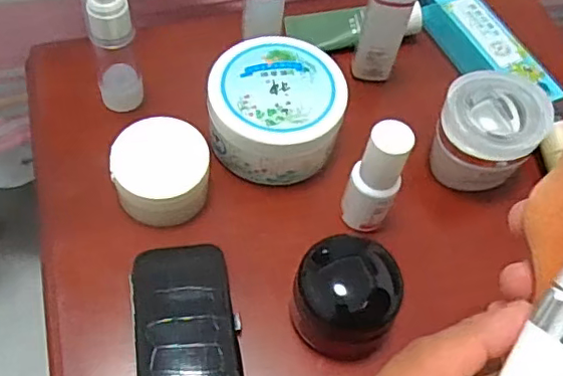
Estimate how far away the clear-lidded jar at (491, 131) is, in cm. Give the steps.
Endpoints: (435, 129), (551, 129)
Real size ≈ 8.0 cm
Apparent size = 551 - 435 = 116 px
Focal length ≈ 590 px
Distance from the camera = focal length · real size / apparent size = 590 · 8.0 / 116 = 40.7 cm
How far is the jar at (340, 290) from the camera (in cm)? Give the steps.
Endpoints: (346, 233), (346, 361)
Real size ≈ 7.8 cm
Apparent size = 361 - 233 = 128 px
Distance from the camera = focal length · real size / apparent size = 590 · 7.8 / 128 = 36.0 cm
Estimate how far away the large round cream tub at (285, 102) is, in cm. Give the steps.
Endpoints: (277, 35), (277, 185)
Real size ≈ 10.7 cm
Apparent size = 185 - 35 = 150 px
Distance from the camera = focal length · real size / apparent size = 590 · 10.7 / 150 = 42.1 cm
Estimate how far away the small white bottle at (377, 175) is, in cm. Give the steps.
Endpoints: (403, 121), (353, 230)
Real size ≈ 7.7 cm
Apparent size = √((403 - 353)² + (230 - 121)²) = 120 px
Distance from the camera = focal length · real size / apparent size = 590 · 7.7 / 120 = 37.9 cm
